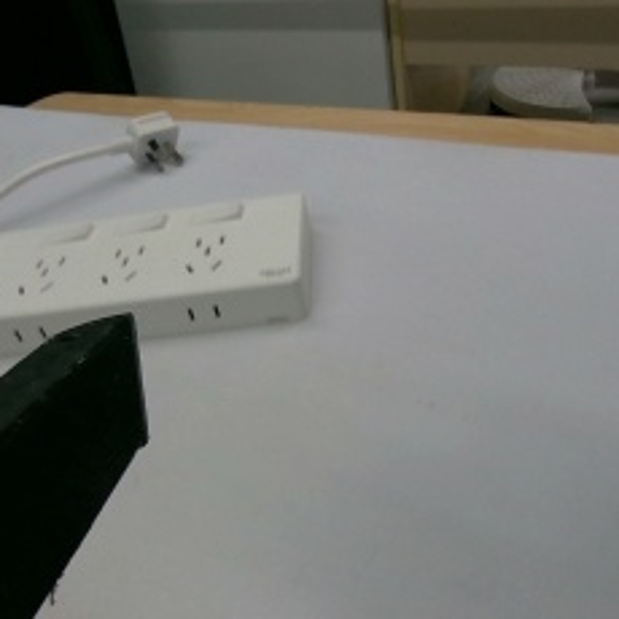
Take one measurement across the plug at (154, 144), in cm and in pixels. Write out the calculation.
True span ≈ 3.9 cm
Edges: (151, 113), (157, 166)
Span in the image = √((157 - 151)² + (166 - 113)²) = 53 px
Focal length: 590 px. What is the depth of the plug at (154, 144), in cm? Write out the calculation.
Depth = focal length × true span / span in the image = 590 × 3.9 / 53 = 43.4 cm
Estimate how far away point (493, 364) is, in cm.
24.8
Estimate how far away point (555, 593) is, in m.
0.173
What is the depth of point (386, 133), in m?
0.499
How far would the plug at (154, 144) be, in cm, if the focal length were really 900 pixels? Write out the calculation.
Depth = focal length × true span / span in the image = 900 × 3.9 / 53 = 66.2 cm
